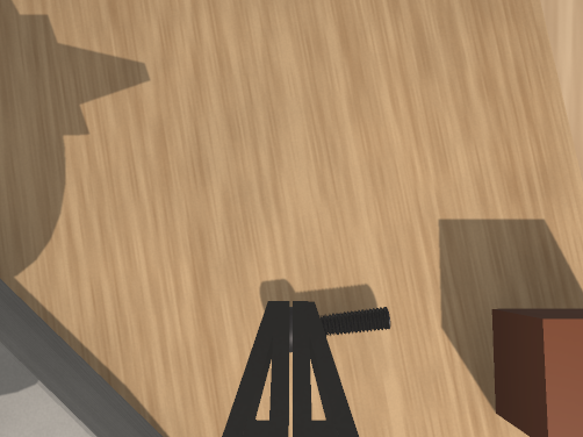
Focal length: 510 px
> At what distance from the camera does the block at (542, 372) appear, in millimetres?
149 millimetres
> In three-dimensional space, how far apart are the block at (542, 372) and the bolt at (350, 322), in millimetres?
59 millimetres
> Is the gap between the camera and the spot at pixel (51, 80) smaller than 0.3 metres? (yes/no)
yes
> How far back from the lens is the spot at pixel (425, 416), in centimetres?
18.1 centimetres
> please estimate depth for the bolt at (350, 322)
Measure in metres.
0.174 metres
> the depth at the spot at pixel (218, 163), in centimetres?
18.9 centimetres
